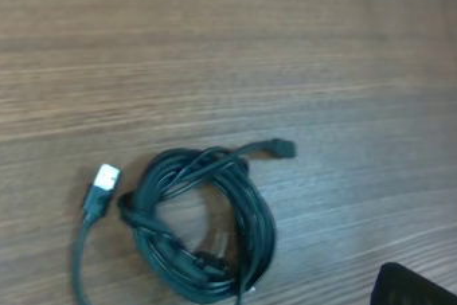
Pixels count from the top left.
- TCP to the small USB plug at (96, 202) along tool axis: 13 centimetres
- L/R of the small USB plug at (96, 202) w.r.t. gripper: left
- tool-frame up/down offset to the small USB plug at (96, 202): 8 centimetres down
